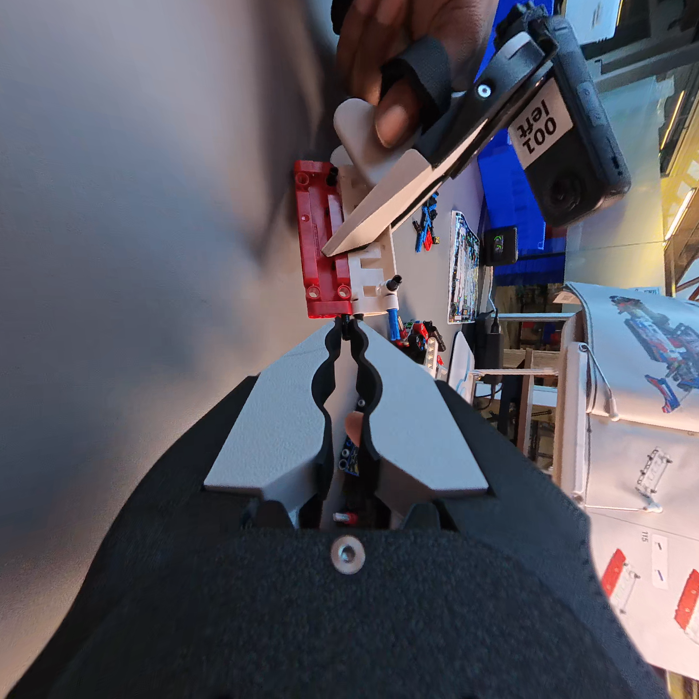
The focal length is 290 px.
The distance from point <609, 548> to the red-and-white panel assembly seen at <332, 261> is 45.4 cm.
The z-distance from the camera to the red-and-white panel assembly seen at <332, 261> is 15.9 cm.
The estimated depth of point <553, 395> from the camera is 332.5 cm.
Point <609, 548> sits 34.0 cm from the camera.
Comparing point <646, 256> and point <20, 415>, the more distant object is point <646, 256>.
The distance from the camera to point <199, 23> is 12.0 cm.
